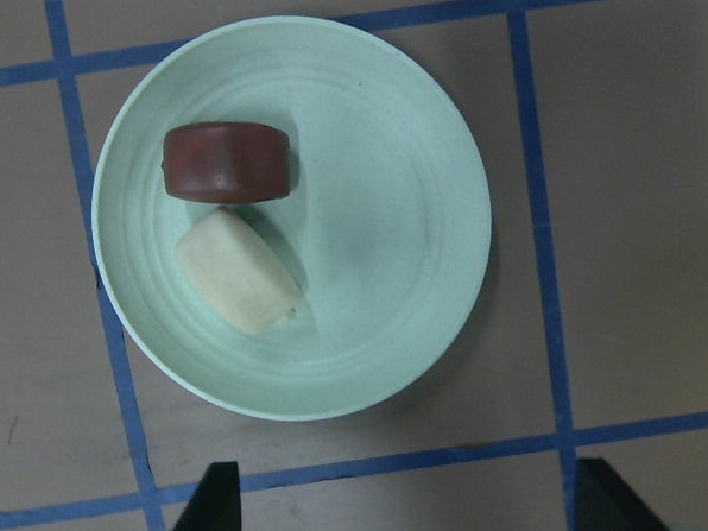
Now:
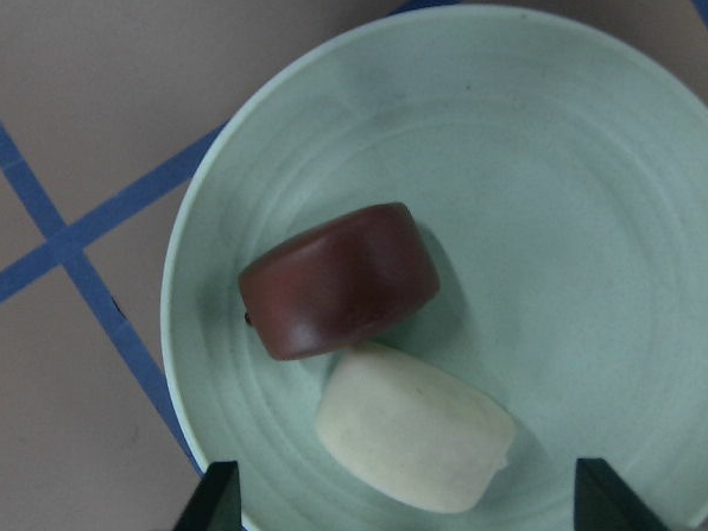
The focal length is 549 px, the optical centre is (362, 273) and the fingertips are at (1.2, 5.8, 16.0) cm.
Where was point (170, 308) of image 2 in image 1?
[114, 135]
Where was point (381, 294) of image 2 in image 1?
[246, 177]
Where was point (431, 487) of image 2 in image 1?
[227, 301]
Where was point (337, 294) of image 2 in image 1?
[219, 165]
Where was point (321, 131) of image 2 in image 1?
[259, 69]
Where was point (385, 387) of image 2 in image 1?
[224, 232]
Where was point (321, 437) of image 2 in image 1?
[176, 253]
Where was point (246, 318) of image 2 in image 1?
[161, 164]
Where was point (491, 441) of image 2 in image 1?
[273, 291]
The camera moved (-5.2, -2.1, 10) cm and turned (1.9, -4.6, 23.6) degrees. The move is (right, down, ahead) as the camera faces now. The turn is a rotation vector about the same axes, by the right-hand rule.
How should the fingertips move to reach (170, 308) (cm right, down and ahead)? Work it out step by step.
In image 1: (114, 135)
Lens distortion: small
With the camera's turn undone = (114, 135) rotated by (-1.9, 4.6, -23.6) degrees = (136, 256)
Shift in y = 256 - 308 = -52 px
Pixels from centre = 256 - 273 = -17 px
Depth = (focal length * move down - pixels from centre * move ahead) / shift = (549 * (-2.1) - (-17) * 10) / (-52) = (-1152.9 - (-170)) / (-52) = -982.9 / (-52) = 18.9 cm
Right of the camera = (x - centre x) * depth / focal length = (170 - 362) * 18.9 / 549 = -6.6 cm
Down from the camera = (y - centre y) * depth / focal length = (308 - 273) * 18.9 / 549 = 1.2 cm
From the fingertips = (right, down, depth) - fingertips = (-6.6, 1.2, 18.9) - (1.2, 5.8, 16.0) = (-7.8, -4.6, 2.9) cm
Between the fingers? no
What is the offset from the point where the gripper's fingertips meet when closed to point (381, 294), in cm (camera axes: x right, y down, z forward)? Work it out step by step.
In image 1: (246, 177)
Lens distortion: small
With the camera's turn undone = (246, 177) rotated by (-1.9, 4.6, -23.6) degrees = (266, 241)
Shift in x = 266 - 381 = -115 px
Pixels from centre = 266 - 362 = -96 px
Depth = (focal length * move right - pixels from centre * move ahead) / shift = (549 * (-5.2) - (-96) * 10) / (-115) = (-2854.8 - (-960)) / (-115) = -1894.8 / (-115) = 16.5 cm
Right of the camera = (x - centre x) * depth / focal length = (381 - 362) * 16.5 / 549 = 0.6 cm
Down from the camera = (y - centre y) * depth / focal length = (294 - 273) * 16.5 / 549 = 0.6 cm
From the fingertips = (right, down, depth) - fingertips = (0.6, 0.6, 16.5) - (1.2, 5.8, 16.0) = (-0.6, -5.2, 0.5) cm
Between the fingers? no
